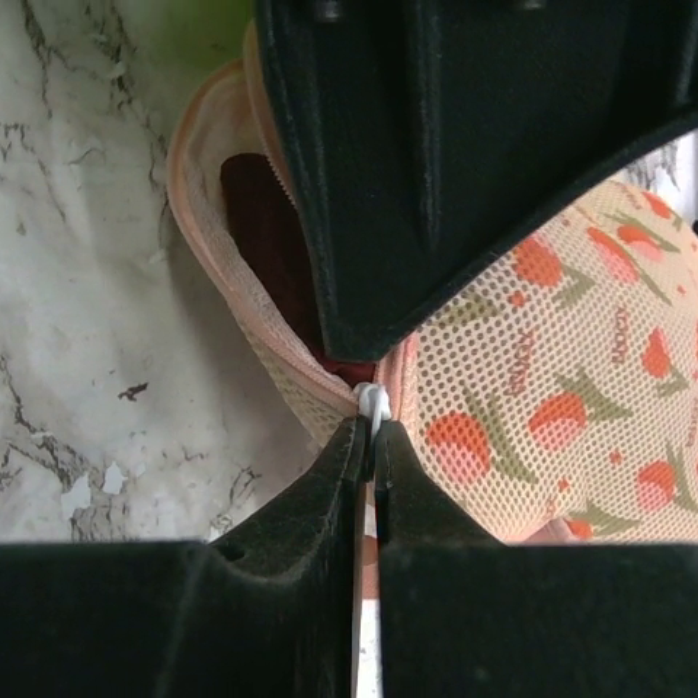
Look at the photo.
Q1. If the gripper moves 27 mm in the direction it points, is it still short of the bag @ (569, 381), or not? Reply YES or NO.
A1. YES

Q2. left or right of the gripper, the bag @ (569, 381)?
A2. right

